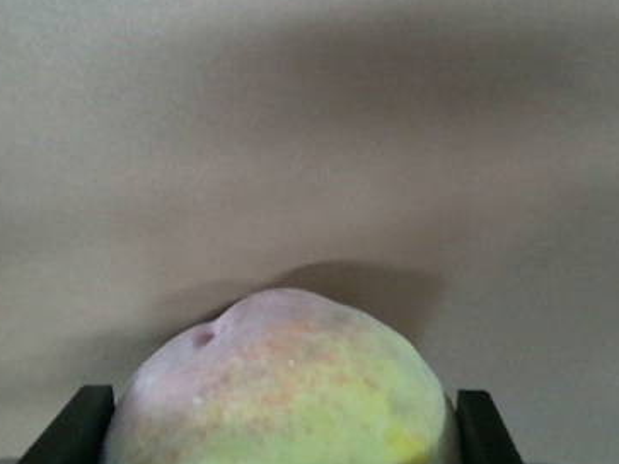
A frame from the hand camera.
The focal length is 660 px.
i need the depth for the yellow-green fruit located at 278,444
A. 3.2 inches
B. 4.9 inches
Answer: B.
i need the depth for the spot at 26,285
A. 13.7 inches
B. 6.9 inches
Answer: B.
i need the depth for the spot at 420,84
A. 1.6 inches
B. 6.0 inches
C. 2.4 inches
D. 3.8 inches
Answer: B.
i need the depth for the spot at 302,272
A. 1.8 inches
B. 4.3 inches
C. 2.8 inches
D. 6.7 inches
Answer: D.
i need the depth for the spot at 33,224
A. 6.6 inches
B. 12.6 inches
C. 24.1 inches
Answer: A.
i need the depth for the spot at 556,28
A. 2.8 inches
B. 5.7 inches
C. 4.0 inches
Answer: B.
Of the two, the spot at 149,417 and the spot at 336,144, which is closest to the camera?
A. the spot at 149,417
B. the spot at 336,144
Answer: A.
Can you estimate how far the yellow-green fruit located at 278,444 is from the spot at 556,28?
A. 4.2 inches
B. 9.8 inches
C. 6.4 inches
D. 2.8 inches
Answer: A.
